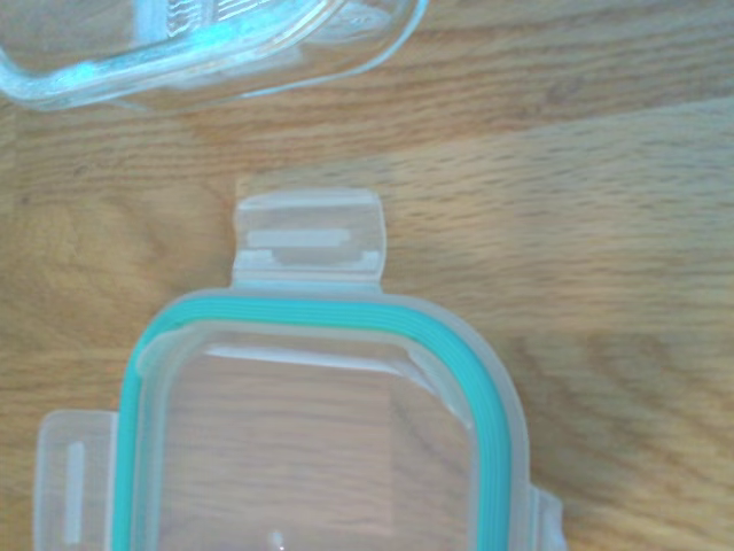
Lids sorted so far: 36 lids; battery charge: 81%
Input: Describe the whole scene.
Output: A clear plastic lid with a teal seal and side flaps lies on a wood-grain surface. Part of a clear, glass-like container is visible at the top left. Both objects are cut off by the edges of the photo.
Input: Between the container at pixel x=173, y=47 and the point at x=336, y=263, what's the distance? Reply in plain English.
Output: Around 6.8 centimeters, point to point.
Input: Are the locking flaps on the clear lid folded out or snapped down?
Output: The flaps are folded outward, not snapped down.
Input: how far away is the point at x=610, y=302 from the camera in this shot
Reply in plain English.
Output: Its depth is about 15.7 centimeters.
Input: Determine whether the point at x=182, y=304 is positioned at a distance of less than 35 centimeters from the camera. (Y/N)
Output: Y.
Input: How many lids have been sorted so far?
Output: 36 lids
